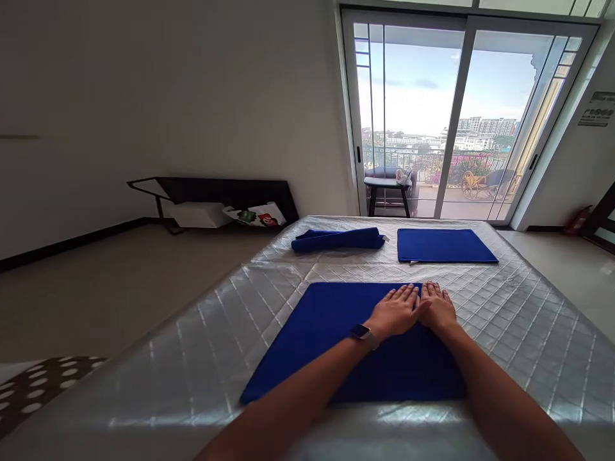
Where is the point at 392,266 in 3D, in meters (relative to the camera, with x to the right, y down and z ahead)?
(0.238, 0.149, 0.596)

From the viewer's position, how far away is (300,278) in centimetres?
65.9

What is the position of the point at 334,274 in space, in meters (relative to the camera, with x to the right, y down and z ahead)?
(0.069, 0.170, 0.632)

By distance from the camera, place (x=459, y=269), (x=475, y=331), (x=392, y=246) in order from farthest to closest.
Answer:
1. (x=392, y=246)
2. (x=459, y=269)
3. (x=475, y=331)

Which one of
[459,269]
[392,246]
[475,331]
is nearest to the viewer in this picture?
[475,331]

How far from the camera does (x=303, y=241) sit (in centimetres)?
80.4

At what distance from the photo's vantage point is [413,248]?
66.0 cm

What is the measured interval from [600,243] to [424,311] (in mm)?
3067

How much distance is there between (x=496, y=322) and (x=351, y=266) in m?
0.43

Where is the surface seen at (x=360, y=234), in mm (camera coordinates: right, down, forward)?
(172, 18, 738)

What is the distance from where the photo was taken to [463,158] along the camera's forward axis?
158.59 inches

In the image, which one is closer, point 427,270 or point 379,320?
point 379,320

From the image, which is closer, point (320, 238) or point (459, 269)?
point (459, 269)

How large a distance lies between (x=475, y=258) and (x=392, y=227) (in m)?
0.39

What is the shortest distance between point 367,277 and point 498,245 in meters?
0.54

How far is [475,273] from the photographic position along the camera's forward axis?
0.48 m

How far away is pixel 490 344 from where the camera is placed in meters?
0.29

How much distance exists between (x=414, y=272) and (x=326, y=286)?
9.81 inches

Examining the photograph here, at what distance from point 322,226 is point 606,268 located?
9.618 feet

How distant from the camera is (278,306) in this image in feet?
1.88

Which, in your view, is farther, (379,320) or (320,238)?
(320,238)

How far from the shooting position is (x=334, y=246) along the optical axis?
0.78m

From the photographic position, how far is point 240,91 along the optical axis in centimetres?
213.9
